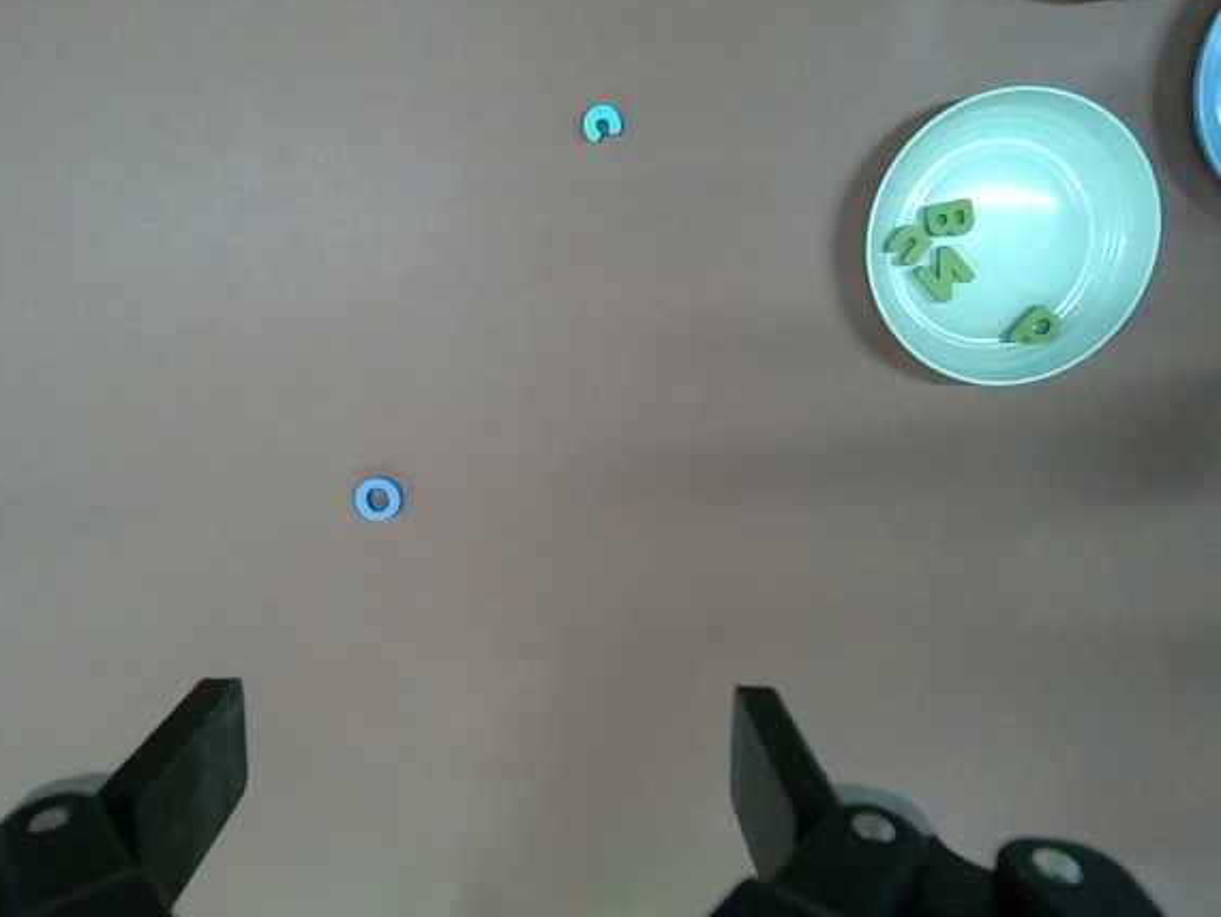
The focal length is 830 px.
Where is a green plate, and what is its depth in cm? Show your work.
Location: (1014, 219)
Edges: (904, 345), (1124, 125)
Apparent size = √((1124 − 904)² + (345 − 125)²) = 311 px
Physical size ≈ 19.8 cm
Distance from the camera = focal length × physical size ÷ apparent size = 830 × 19.8 ÷ 311 = 52.8 cm
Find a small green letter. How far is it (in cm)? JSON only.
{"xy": [1037, 326], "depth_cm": 58.4}
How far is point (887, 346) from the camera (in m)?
0.595
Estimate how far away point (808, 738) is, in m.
0.650
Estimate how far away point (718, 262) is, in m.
0.585
